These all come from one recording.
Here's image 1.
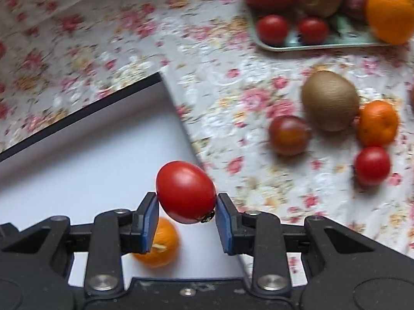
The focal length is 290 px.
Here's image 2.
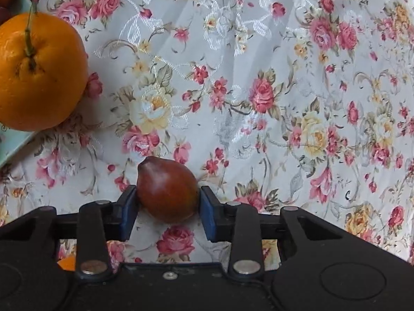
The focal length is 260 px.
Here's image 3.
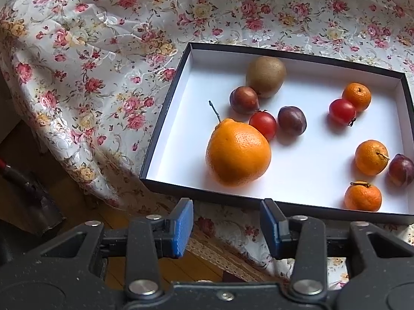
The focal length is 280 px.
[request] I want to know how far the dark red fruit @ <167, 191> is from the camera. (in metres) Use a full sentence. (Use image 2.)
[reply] The distance between the lens and the dark red fruit @ <167, 191> is 0.12 m.
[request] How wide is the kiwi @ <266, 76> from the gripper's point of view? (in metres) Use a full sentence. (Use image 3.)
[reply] The true width of the kiwi @ <266, 76> is 0.05 m.
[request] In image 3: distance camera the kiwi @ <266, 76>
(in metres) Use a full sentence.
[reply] The distance from the camera to the kiwi @ <266, 76> is 0.34 m.
